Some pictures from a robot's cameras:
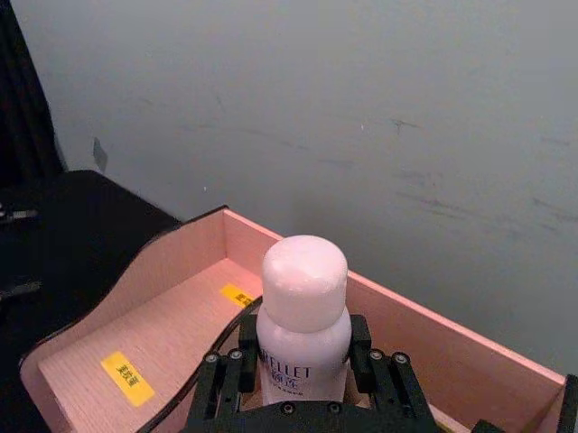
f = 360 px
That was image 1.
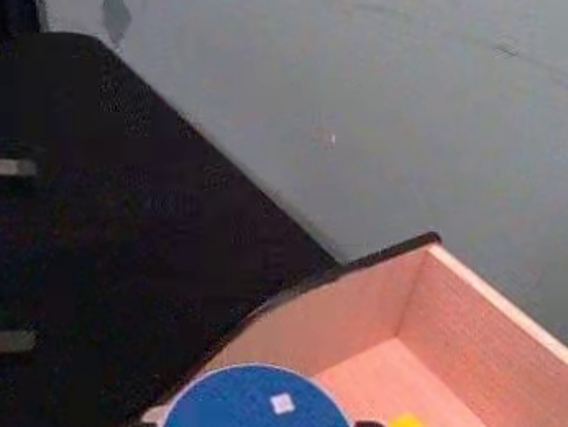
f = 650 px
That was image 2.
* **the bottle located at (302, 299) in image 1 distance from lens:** 5.0 inches
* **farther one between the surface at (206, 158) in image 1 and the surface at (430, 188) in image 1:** the surface at (206, 158) in image 1
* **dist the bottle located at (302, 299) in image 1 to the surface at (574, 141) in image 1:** 8.2 inches
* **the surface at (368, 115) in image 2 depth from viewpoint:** 16.0 inches
